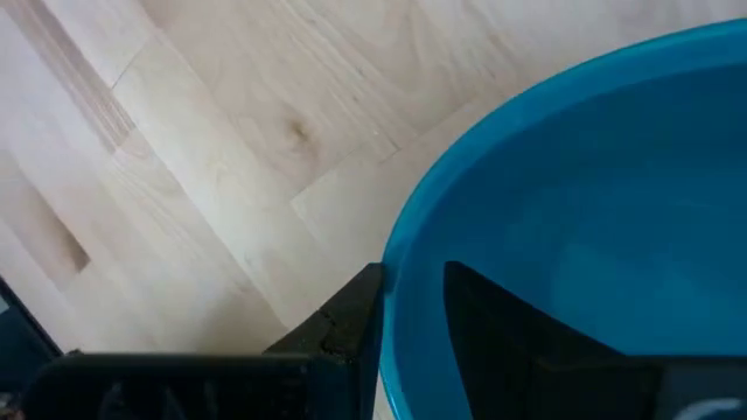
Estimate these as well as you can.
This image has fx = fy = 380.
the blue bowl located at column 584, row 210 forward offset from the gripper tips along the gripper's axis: 0.9 in
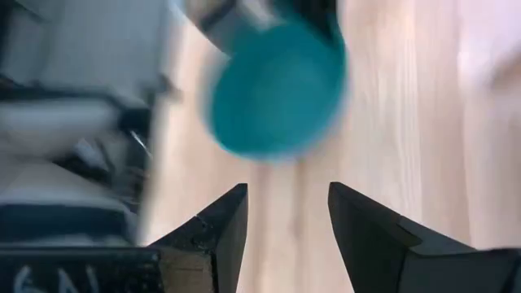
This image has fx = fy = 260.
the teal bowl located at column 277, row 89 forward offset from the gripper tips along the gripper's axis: 6.2 in
